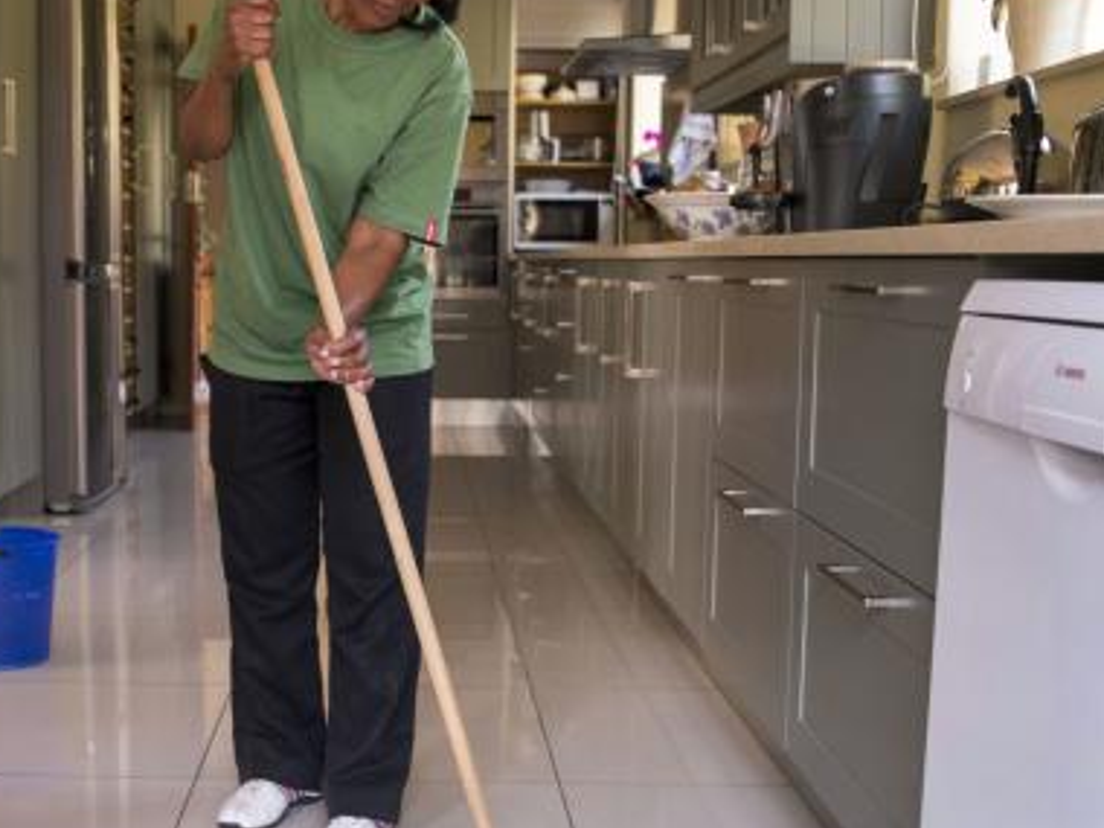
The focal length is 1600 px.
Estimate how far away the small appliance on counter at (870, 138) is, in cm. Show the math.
Edges: (863, 66), (863, 228)
Actual size ≈ 29.1 cm
Size in pixels = 228 - 66 = 162 px
Depth = focal length * actual size / size in pixels = 1600 * 29.1 / 162 = 287.4 cm
